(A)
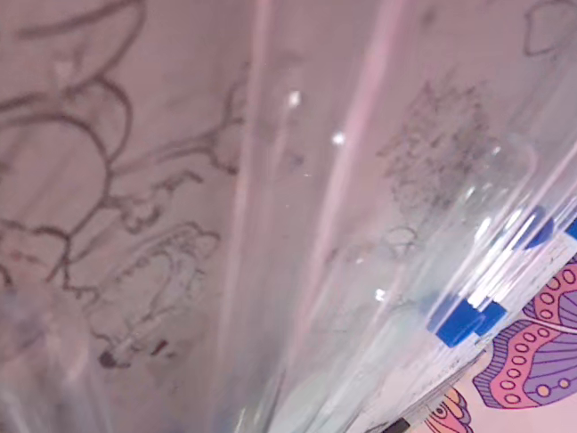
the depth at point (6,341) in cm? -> 7.0 cm.
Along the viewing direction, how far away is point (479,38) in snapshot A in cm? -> 12.3 cm.
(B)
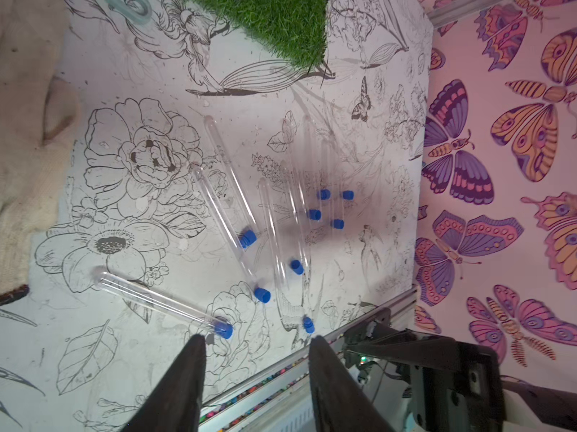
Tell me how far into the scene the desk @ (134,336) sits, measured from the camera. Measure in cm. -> 21.8 cm.
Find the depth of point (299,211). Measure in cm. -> 37.6 cm.
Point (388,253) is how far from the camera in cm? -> 63.4 cm.
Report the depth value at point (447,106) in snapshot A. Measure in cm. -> 13.4 cm.
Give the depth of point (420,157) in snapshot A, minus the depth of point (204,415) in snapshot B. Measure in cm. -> -14.0 cm.
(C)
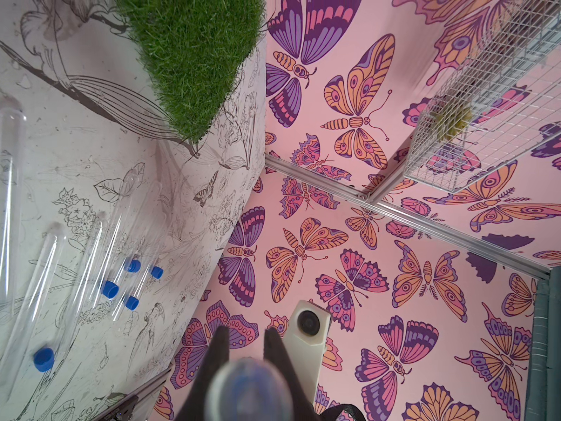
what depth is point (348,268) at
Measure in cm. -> 82.4 cm.
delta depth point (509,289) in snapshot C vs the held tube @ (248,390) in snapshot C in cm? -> 78.0 cm.
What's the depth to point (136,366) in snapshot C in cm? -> 44.7 cm.
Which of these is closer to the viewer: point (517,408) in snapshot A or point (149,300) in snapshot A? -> Point (149,300) in snapshot A.
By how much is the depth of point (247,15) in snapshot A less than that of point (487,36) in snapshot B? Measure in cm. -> 60.3 cm.
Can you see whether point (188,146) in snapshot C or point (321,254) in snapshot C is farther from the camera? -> Point (321,254) in snapshot C.
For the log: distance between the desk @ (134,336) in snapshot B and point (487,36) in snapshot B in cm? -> 95.3 cm.
